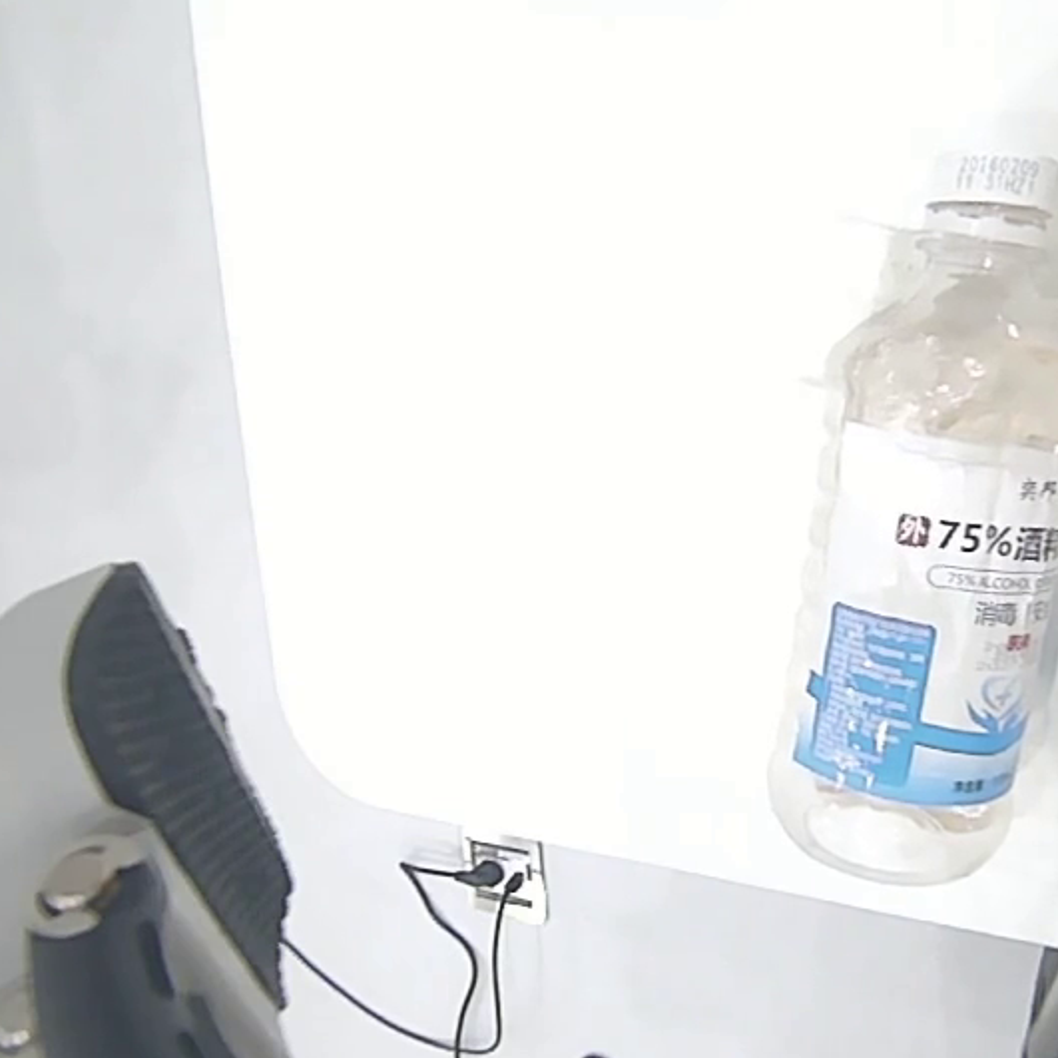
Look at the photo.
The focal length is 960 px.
### I'm curious how wide the blue-and-white label is. Tell me briefly.
Close to 2.1 inches.

### Determine the distance from the socket @ (523, 899) to the blue-and-white label @ (949, 542). Tell me briefly.
40.3 inches or so.

### Quick question, how long is the blue-and-white label? Tell me briefly.
3.4 inches end to end.

